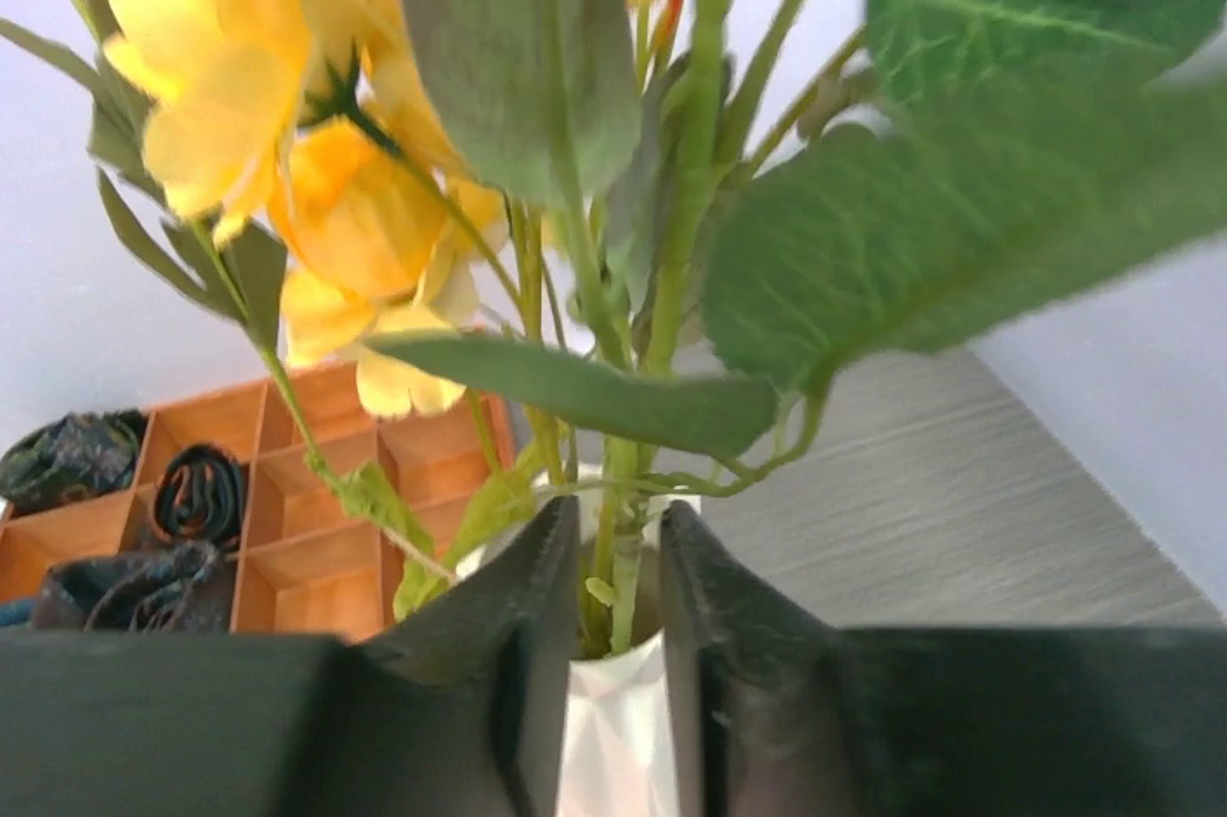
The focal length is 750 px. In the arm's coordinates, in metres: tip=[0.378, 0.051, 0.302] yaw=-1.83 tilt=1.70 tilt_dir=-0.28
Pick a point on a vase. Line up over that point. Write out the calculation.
Vase: at (615, 790)
Where the gripper would land: (647, 662)
Error right in the picture ≈ -0.015 m
Error up in the picture ≈ -0.011 m
Picture right, in the arm's axes = (cos(yaw), sin(yaw)) = (cos(-1.83), sin(-1.83)) = (-0.256, -0.967)
Picture up, in the arm's axes = (-sin(yaw), cos(yaw)) = (0.967, -0.256)
Move = error right × picture right + error up × picture up = -0.015 × (-0.256, -0.967) + (-0.011) × (0.967, -0.256) = (-0.007, 0.017) m
Target = tip + move = (0.378, 0.051) + (-0.007, 0.017) = (0.371, 0.068) m
Length of the move = √((-0.007)² + 0.017²) = 0.018 m
Lined up before the move (within 0.02 m)? 0.018 < 0.02, so yes
